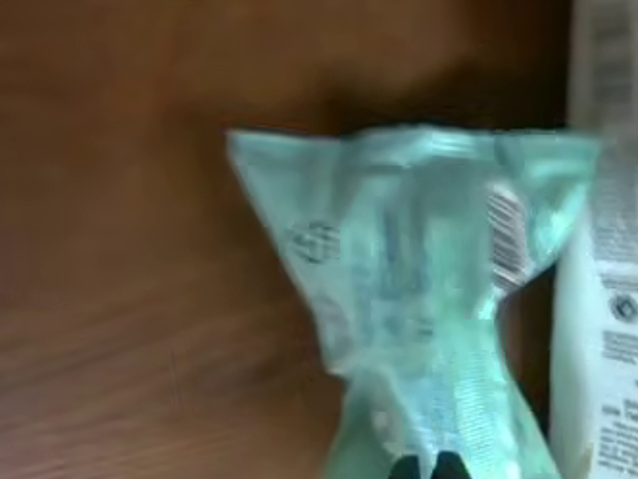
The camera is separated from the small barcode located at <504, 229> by 0.133 metres.
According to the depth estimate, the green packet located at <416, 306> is 0.130 metres from the camera.
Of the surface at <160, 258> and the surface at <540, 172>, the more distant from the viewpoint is the surface at <160, 258>.
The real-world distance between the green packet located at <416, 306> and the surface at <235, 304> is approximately 0.067 metres.
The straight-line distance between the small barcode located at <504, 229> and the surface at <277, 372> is 0.082 metres.
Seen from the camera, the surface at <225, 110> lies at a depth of 0.174 metres.
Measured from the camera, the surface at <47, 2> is 0.175 metres away.
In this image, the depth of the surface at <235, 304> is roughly 0.181 metres.
